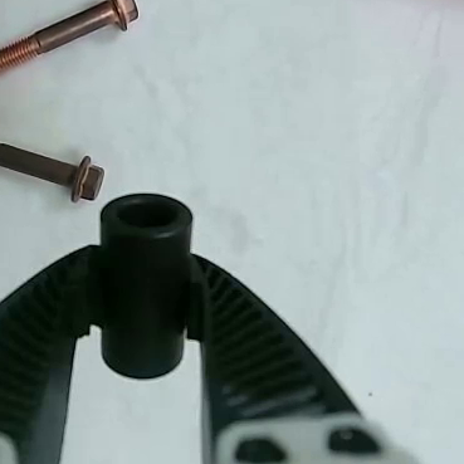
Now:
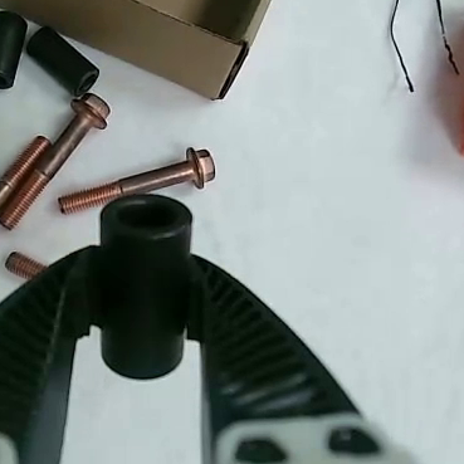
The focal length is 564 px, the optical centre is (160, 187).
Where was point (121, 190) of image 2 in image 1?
[38, 44]
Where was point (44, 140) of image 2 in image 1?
out of view
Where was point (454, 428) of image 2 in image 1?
[405, 236]
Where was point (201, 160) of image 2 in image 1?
out of view
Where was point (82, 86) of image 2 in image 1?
out of view
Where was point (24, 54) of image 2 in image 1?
out of view
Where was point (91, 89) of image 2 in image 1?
out of view
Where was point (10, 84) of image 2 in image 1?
out of view
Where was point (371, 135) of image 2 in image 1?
out of view
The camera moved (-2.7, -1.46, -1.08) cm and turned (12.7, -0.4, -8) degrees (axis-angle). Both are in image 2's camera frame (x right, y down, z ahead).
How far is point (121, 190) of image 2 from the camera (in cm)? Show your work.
Match in image 1: (38, 44)
Lens distortion: small
Without the rotation = (38, 44) rotated by (-12.7, 0.4, 8) degrees = (58, 157)
Parallax in x = 58 - 121 = -63 px
Pixels from centre = 58 - 160 = -102 px
Depth = (focal length * move right - pixels from centre * move ahead) / parallax = (564 * (-2.7) - (-102) * (-1.08)) / (-63) = (-1522.8 - 110.16) / (-63) = -1632.96 / (-63) = 25.9 cm
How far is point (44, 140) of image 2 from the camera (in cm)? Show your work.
Match in image 1: out of view, so can't triangulate
Estimated depth: about 26.8 cm
